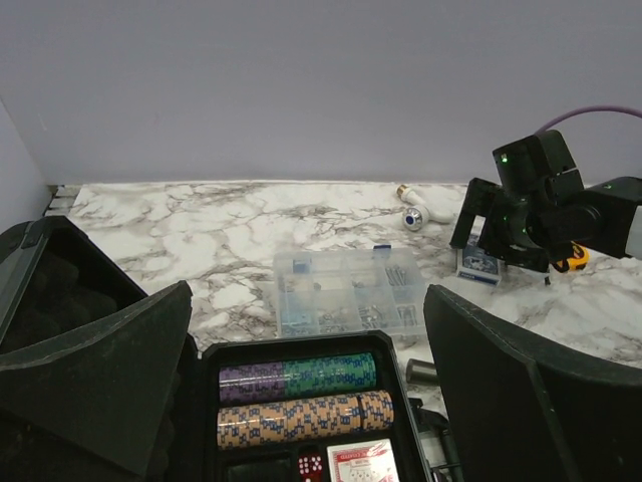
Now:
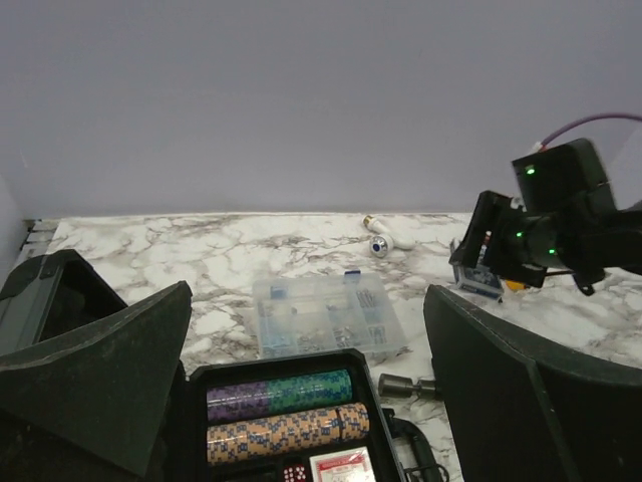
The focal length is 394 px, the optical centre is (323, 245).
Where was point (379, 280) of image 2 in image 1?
[412, 256]
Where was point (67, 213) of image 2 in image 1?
[89, 179]
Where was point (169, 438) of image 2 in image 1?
[176, 419]
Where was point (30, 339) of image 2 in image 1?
[1, 318]
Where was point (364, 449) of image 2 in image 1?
[387, 441]
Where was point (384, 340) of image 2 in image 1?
[415, 322]
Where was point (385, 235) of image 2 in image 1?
[420, 207]
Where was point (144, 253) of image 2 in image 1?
[164, 221]
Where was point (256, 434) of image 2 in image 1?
[269, 419]
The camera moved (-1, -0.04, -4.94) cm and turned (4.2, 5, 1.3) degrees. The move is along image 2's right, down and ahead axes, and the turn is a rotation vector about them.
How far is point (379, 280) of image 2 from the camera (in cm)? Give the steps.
Match in image 1: (412, 256)
Lens distortion: small
With the camera's turn undone = (412, 256) rotated by (-4.2, -5, -1.3) degrees = (377, 283)
Shift in y = 283 − 280 = 3 px, too small to triangulate
Estimated depth ≈ 61.8 cm
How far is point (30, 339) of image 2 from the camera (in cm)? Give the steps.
Match in image 1: (1, 318)
Lens distortion: small
With the camera's turn undone = (1, 318) rotated by (-4.2, -5, -1.3) degrees = (-65, 364)
Shift in x = -65 − 30 = -95 px
Pixels from centre = -65 − 323 = -388 px
Depth = (focal length × move right − pixels from centre × move ahead) / shift = (394 × (-1) − (-388) × (-4.94)) / (-95) = (-394 − 1916.72) / (-95) = -2310.72 / (-95) = 24.3 cm
